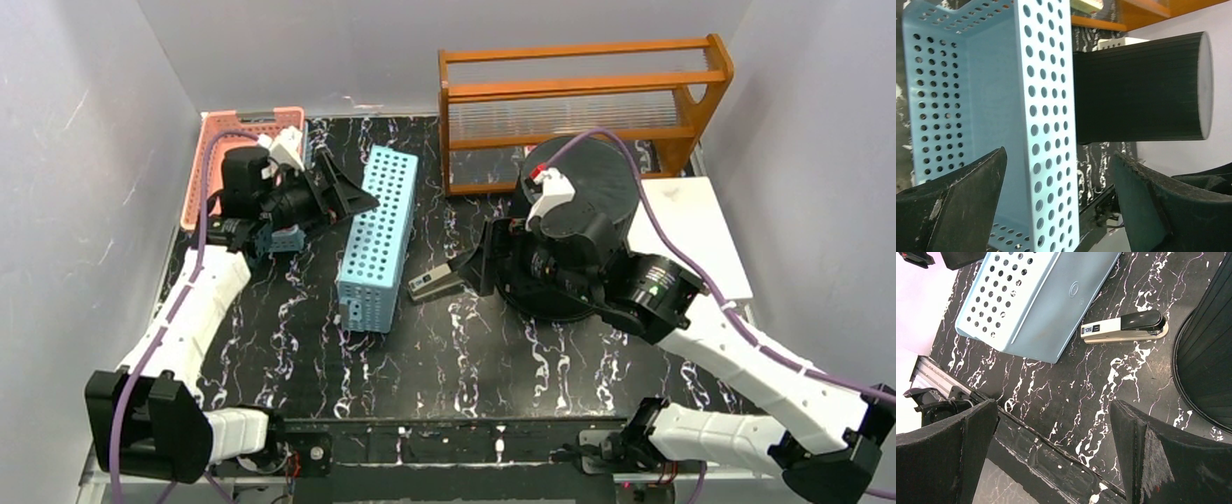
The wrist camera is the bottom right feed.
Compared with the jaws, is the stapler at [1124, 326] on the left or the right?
right

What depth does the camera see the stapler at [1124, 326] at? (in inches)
about 13.2 inches

